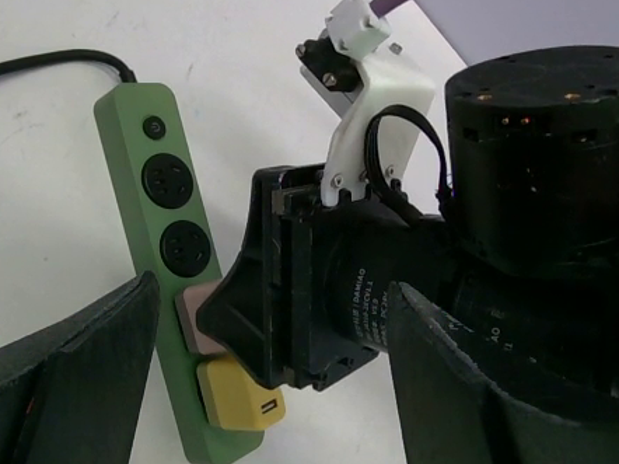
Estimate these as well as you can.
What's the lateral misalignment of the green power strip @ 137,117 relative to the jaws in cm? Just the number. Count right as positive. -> -9.5
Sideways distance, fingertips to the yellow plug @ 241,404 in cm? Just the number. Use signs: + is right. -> -2.3
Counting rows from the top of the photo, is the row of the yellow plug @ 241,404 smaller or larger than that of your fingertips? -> larger
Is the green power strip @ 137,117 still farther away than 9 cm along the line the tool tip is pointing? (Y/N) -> Y
